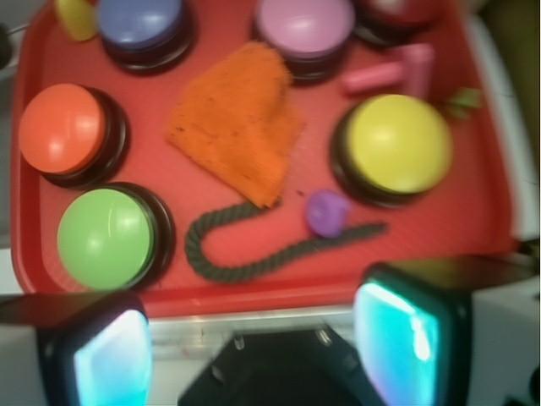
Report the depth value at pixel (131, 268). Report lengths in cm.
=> 19 cm or so.
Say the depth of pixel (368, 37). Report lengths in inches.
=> That's 9 in.
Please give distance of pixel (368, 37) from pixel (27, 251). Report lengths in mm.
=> Best guess: 352 mm.
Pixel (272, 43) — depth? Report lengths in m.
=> Somewhere near 0.22 m.
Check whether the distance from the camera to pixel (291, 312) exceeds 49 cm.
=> No
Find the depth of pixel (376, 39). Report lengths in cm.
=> About 24 cm from the camera.
